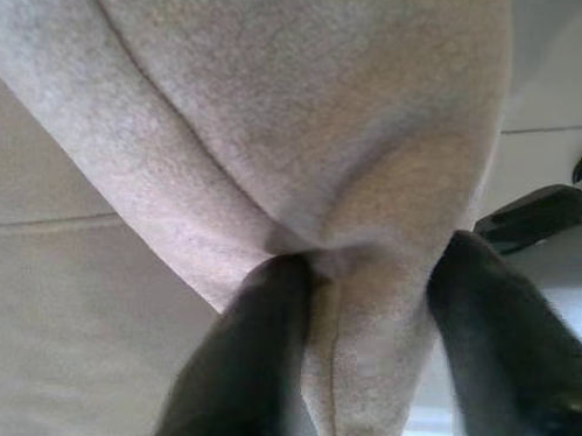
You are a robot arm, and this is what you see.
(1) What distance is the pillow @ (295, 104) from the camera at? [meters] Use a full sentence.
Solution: Along the camera's viewing axis, the pillow @ (295, 104) is 0.066 m out.
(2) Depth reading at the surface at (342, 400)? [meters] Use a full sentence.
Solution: From where the picture was taken, the surface at (342, 400) is about 0.099 m away.
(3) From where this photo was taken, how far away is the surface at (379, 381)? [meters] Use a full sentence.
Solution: The distance between the lens and the surface at (379, 381) is 0.099 m.
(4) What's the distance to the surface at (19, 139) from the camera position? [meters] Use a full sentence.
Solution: Judging by eye, the surface at (19, 139) is 0.230 m from the camera.
